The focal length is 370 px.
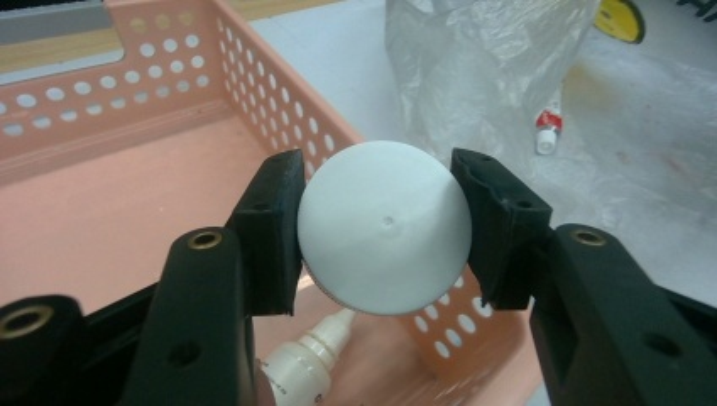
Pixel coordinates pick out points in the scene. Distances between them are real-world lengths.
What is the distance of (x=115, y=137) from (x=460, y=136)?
237 mm

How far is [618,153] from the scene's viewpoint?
1.033 feet

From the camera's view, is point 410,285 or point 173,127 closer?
point 410,285

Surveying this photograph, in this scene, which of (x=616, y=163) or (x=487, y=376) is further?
(x=616, y=163)

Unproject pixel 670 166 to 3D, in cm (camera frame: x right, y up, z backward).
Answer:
(26.7, 3.2, -31.2)

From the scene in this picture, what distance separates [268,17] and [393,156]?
390 mm

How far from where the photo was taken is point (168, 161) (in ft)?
0.83

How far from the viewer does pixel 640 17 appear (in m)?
0.31

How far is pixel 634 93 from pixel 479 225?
1.365 ft

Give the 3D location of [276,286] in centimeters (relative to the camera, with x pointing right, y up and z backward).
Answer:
(-1.7, -1.7, -7.3)

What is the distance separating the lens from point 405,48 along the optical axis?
0.790 feet

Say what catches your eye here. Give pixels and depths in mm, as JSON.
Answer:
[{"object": "white bottle", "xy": [384, 227], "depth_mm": 76}]

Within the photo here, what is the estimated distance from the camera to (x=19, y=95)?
220 mm

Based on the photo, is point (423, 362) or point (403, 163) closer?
point (403, 163)

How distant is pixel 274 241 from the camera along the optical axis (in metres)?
0.07

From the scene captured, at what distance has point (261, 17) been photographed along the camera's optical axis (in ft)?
1.32

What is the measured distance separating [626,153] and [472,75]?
0.20 m

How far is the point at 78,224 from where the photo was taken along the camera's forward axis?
21.7cm
